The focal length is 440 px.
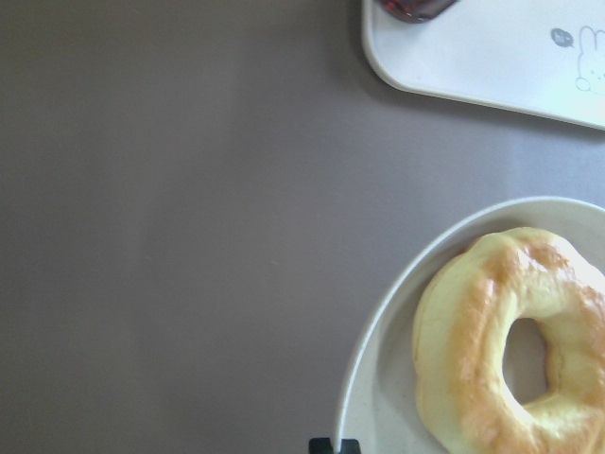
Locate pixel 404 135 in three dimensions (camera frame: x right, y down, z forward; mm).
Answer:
(68, -63, 294)

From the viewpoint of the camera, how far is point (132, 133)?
0.223 m

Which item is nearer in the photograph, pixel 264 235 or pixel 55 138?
pixel 55 138

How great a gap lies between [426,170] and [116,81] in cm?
19.7

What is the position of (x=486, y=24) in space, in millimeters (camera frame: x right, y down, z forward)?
(133, -149, 319)

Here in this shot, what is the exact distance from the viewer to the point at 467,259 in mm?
177

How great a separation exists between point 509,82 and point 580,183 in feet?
0.361

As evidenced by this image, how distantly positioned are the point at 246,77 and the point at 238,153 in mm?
45

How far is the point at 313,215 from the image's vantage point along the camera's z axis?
0.261 meters

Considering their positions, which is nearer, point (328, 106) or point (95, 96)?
point (95, 96)

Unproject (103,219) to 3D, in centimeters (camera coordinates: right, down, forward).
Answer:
(-9.7, -0.5, 21.3)

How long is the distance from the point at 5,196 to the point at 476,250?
207 millimetres

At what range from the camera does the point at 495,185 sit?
0.326m

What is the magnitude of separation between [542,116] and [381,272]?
197 millimetres

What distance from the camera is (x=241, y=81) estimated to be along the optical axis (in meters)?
0.249

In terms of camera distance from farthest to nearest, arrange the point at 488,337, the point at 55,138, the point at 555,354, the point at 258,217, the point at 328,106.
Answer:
1. the point at 328,106
2. the point at 258,217
3. the point at 55,138
4. the point at 555,354
5. the point at 488,337

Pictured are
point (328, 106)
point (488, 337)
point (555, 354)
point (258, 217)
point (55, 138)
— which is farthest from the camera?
point (328, 106)

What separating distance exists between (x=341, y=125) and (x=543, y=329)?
6.27 inches

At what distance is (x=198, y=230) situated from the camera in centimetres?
23.1

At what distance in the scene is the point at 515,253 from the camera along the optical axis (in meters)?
0.173

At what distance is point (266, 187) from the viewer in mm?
249

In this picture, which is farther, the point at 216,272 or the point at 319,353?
the point at 319,353

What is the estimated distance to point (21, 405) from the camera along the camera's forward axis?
0.631 ft
